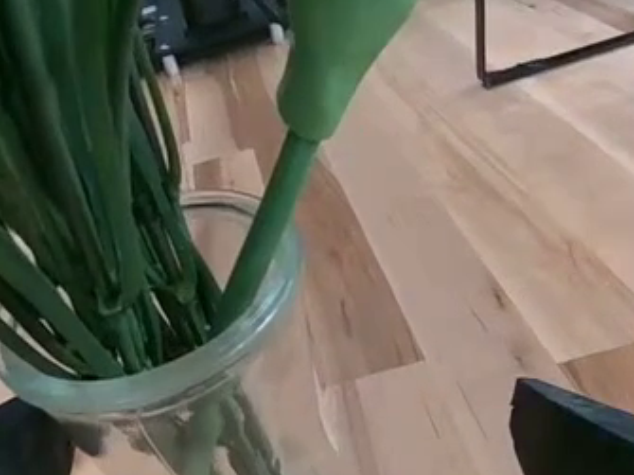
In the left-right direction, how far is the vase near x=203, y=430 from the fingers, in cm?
Left by 1.8cm.
